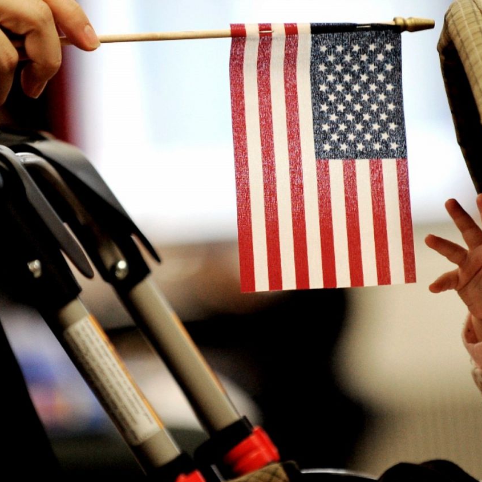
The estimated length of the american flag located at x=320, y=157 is 15 centimeters.
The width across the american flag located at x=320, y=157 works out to 10 centimeters.
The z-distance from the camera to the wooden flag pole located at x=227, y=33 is 65 centimeters.
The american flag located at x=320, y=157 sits 67 centimeters from the camera.
